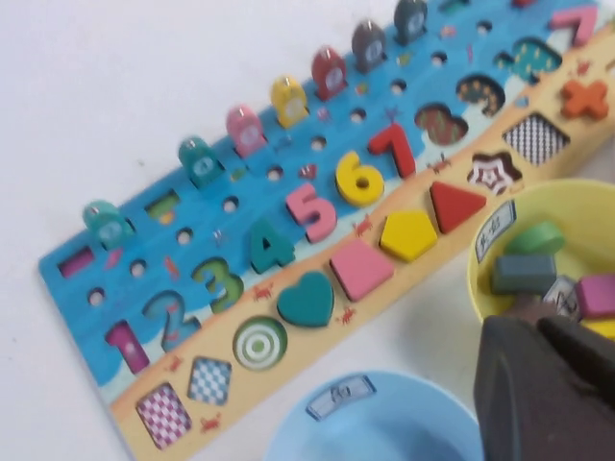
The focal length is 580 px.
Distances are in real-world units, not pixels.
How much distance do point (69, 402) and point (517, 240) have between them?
0.29m

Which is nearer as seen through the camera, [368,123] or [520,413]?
[520,413]

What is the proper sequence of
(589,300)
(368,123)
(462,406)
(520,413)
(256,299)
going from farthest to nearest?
(368,123) > (256,299) > (589,300) > (462,406) > (520,413)

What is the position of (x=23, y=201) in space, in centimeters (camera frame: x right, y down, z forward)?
(-21.8, -2.7, 45.0)

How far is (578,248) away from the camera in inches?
14.07

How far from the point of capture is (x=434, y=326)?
1.152ft

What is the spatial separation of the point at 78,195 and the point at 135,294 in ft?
0.34

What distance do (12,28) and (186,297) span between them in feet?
1.12

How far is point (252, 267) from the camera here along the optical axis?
0.39 meters

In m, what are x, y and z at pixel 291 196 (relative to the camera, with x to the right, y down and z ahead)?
(-0.012, -0.028, 0.404)

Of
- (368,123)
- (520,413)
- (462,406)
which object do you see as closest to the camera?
(520,413)

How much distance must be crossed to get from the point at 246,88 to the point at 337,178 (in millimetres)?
124

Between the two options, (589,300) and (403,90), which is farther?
(403,90)

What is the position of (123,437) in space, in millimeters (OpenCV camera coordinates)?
(-112, 121, 354)

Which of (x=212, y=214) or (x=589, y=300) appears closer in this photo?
(x=589, y=300)

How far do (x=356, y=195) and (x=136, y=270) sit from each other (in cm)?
16.0

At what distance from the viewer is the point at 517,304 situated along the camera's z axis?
0.34m

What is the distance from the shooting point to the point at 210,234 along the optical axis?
40.7 centimetres

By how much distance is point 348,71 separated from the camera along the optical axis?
0.46m

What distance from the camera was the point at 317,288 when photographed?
0.37 metres

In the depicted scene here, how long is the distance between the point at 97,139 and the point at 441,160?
0.27 m

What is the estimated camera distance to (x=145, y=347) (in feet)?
1.23

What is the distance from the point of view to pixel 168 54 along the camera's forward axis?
0.50 metres
